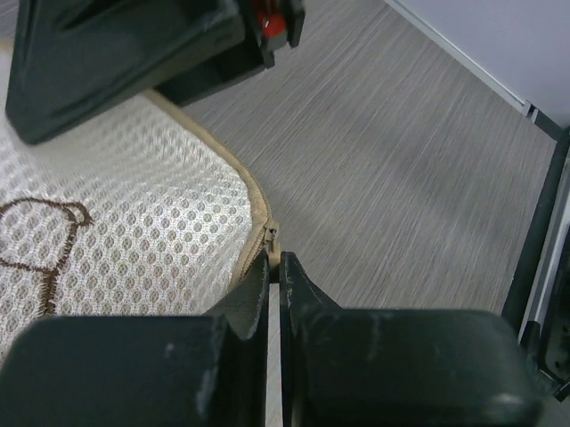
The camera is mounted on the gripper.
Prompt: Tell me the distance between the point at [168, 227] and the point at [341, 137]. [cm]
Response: 27.0 centimetres

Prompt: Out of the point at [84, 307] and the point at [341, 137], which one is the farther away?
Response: the point at [341, 137]

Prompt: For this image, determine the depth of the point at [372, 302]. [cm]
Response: 31.0 centimetres

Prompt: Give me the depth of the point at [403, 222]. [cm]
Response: 35.0 centimetres

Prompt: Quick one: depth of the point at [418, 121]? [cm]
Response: 40.7 centimetres

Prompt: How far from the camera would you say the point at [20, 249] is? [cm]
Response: 11.9 centimetres

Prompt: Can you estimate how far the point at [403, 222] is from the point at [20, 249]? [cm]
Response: 31.2 centimetres

